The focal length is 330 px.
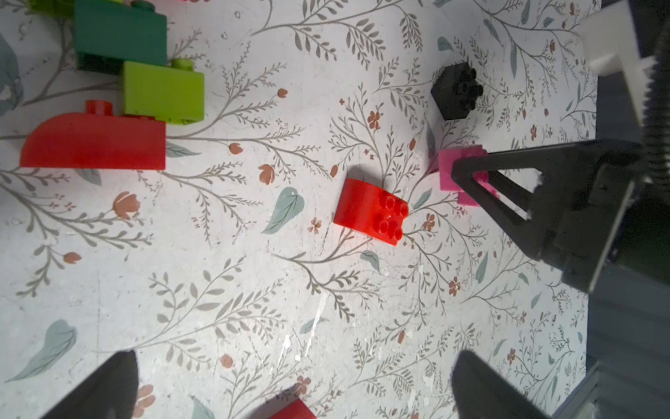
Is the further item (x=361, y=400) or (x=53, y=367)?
(x=361, y=400)

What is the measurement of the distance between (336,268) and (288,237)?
0.048 meters

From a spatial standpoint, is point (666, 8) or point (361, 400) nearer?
point (666, 8)

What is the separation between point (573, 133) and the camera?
490mm

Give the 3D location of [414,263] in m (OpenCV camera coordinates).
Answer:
(0.065, 0.042, 0.296)

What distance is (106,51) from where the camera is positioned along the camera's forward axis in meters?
0.107

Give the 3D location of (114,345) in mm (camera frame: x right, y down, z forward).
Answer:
(-107, 61, 150)

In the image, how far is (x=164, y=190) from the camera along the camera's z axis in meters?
0.155

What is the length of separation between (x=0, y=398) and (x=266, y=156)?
15.8cm

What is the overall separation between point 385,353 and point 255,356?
0.123 m

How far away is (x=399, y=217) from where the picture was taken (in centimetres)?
24.0

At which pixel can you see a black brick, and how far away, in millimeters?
(456, 90), 277 millimeters

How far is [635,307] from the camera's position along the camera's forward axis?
618mm

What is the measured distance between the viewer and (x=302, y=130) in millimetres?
205

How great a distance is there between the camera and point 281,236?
0.204 m

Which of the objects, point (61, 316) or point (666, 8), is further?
point (666, 8)

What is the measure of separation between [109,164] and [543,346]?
0.557 metres

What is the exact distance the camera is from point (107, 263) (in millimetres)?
143
